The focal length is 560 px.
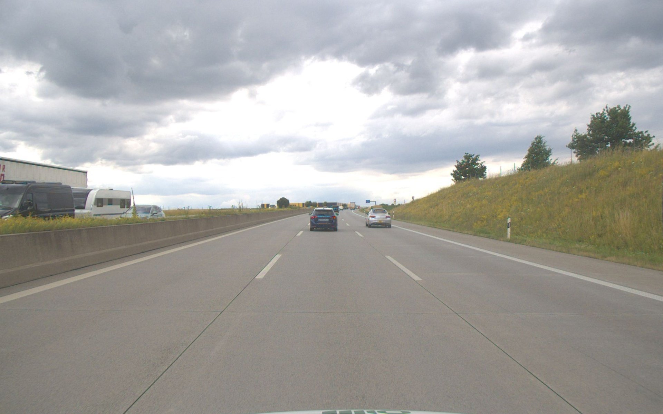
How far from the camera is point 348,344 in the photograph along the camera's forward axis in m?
6.29

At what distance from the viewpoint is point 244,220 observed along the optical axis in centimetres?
4097

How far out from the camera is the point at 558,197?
37.6 metres

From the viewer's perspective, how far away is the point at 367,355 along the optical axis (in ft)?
19.1

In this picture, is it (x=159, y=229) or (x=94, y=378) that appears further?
(x=159, y=229)

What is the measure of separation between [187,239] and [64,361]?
18.7 m

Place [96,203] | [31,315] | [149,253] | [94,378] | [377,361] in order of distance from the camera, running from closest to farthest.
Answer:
[94,378] → [377,361] → [31,315] → [149,253] → [96,203]

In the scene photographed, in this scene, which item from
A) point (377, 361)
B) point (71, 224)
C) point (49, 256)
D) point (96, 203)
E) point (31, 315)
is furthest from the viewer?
point (96, 203)

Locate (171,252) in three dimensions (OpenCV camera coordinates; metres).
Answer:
(-5.39, 1.53, 18.16)

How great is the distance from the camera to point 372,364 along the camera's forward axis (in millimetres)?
5535

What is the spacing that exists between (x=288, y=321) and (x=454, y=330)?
2.19 metres

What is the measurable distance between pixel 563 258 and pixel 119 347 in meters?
14.9

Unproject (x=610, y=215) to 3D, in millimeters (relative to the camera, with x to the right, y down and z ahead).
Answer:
(13378, 567, 27272)

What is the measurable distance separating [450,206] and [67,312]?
59.4m

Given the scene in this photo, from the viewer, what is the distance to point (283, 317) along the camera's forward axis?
7801mm

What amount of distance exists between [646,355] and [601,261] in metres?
11.5

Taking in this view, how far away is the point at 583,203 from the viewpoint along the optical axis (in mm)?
31519

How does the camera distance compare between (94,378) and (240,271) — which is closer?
(94,378)

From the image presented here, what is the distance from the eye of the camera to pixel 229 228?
112 ft

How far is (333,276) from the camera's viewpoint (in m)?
12.5

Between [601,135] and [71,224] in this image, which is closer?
[71,224]

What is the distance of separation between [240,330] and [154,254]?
11.9m

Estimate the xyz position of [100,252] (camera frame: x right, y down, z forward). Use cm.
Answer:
(-623, 122, 1467)
